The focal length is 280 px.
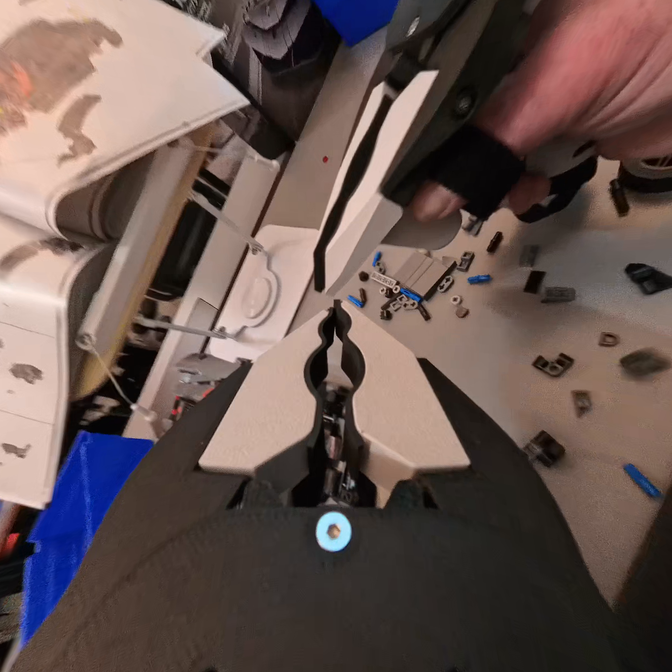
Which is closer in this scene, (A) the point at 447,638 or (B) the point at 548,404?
(A) the point at 447,638

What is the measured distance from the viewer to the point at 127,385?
1837 mm

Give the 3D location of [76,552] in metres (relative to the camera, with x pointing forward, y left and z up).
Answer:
(0.464, 0.428, -0.357)

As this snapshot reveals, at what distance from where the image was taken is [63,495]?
45.6 centimetres

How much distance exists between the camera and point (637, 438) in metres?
0.15

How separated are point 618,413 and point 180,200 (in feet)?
1.22

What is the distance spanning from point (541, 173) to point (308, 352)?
0.15 meters

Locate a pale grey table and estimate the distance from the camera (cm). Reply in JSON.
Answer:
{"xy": [509, 363], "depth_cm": 20.0}

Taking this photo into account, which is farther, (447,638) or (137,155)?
(137,155)

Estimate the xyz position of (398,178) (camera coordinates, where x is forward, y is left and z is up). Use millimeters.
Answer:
(106, -23, 59)

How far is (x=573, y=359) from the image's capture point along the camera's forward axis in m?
0.18

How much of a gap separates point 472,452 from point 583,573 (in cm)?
2.5

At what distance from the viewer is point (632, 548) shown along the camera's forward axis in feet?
0.48

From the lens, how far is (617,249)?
17.9 cm

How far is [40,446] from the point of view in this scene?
0.26 metres

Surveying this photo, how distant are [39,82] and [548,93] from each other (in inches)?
13.62

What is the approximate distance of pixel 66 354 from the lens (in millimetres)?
237

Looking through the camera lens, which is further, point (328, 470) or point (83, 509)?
point (83, 509)
